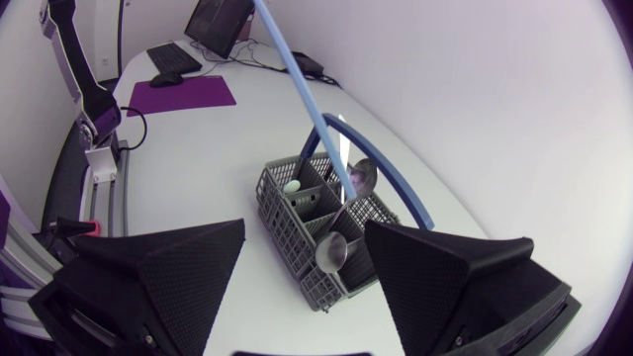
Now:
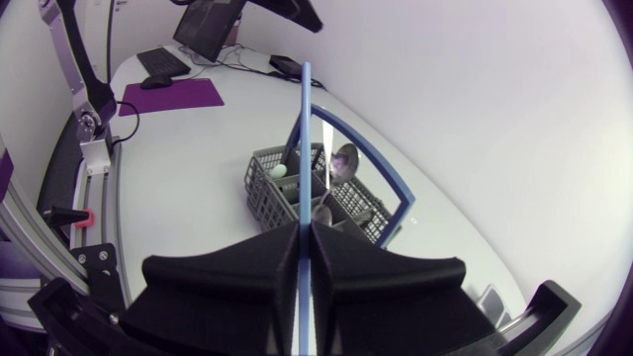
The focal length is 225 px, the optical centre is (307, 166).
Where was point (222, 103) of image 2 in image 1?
[233, 102]
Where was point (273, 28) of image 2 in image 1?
[287, 22]
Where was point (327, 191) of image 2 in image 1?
[342, 207]
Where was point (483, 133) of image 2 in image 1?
[500, 141]
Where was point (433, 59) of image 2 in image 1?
[452, 61]
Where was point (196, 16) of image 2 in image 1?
[208, 10]
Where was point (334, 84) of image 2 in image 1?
[349, 82]
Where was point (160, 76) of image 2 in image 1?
[170, 74]
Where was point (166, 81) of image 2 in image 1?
[176, 79]
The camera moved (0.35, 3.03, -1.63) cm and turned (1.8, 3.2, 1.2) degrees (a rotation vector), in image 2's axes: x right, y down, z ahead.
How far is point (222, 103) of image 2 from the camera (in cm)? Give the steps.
Same point in image 1: (233, 102)
Lens distortion: too large to triangulate
Depth ≈ 67.6 cm
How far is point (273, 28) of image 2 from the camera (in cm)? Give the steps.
Same point in image 1: (287, 22)
Lens distortion: too large to triangulate
Depth ≈ 139.3 cm
